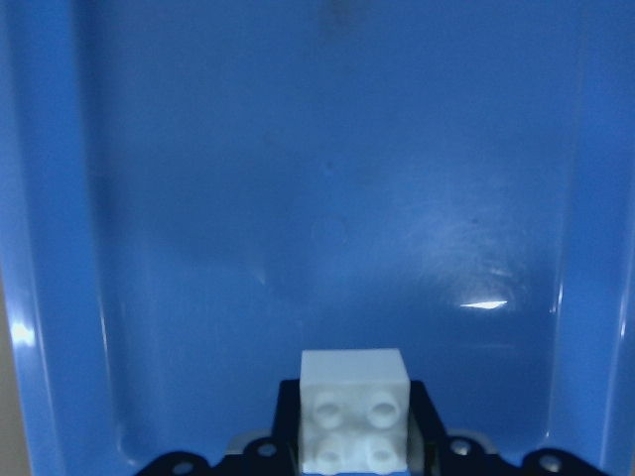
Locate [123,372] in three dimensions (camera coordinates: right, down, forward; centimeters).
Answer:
(-9.3, 6.3, 21.5)

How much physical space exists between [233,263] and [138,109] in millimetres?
76

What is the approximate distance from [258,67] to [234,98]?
1.6 centimetres

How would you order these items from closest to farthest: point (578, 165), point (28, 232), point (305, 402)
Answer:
point (305, 402), point (28, 232), point (578, 165)

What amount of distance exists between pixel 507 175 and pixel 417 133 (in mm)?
44

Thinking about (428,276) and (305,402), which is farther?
(428,276)

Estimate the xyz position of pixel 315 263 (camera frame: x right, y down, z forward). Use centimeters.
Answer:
(-0.3, 1.2, 20.6)

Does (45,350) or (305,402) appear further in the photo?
(45,350)

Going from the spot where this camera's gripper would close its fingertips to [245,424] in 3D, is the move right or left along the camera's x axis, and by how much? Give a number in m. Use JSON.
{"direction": "left", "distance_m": 0.049}

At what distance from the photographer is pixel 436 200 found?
0.660ft

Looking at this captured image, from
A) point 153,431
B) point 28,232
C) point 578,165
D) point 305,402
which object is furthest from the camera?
point 153,431

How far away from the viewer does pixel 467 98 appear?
7.61 inches

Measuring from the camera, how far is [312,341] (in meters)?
0.213

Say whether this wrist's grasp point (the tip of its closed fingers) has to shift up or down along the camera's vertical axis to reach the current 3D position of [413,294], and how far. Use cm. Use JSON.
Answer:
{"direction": "up", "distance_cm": 3.3}

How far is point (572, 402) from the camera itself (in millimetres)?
219

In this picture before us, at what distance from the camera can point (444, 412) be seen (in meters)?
0.222

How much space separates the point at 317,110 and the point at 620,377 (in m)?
0.171

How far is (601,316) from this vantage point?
0.200m

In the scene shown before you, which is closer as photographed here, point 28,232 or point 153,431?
point 28,232

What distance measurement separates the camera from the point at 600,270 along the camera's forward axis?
0.197m

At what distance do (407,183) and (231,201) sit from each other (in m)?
0.077

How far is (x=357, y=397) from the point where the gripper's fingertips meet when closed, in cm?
2.4

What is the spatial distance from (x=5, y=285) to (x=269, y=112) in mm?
123

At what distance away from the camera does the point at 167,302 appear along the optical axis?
209 millimetres

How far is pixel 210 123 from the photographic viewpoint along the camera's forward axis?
0.194m

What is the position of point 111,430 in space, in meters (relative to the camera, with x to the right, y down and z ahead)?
(-0.101, 0.093, 0.219)

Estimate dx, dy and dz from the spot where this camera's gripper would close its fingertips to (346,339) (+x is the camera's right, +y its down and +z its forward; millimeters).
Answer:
(0, -11, 53)
